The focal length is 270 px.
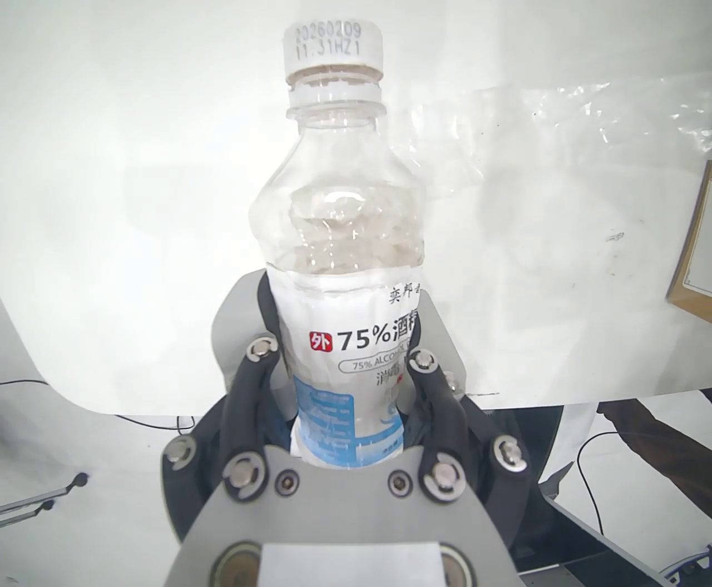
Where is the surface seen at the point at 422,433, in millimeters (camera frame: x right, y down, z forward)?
(23, 42, 80)

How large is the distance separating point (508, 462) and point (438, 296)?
120mm

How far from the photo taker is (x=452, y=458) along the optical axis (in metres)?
0.061

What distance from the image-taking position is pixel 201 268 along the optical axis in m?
0.167

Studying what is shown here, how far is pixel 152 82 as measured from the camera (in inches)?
4.94

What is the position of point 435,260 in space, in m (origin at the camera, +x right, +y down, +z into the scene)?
(0.057, -0.022, 0.168)

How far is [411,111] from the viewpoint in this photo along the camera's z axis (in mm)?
134

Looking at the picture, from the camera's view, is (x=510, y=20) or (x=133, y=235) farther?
(x=133, y=235)

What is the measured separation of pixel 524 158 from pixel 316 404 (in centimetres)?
17.0

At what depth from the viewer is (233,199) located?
0.151 m

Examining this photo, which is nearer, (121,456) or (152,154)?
(152,154)

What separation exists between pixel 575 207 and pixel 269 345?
0.193 metres

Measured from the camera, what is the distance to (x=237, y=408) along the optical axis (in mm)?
75

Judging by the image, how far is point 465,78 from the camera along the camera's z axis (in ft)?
0.420

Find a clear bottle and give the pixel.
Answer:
(339, 239)

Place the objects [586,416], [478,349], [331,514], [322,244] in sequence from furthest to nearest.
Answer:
[586,416]
[478,349]
[322,244]
[331,514]

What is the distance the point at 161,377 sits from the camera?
201 mm

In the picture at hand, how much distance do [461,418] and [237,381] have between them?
2.68 inches
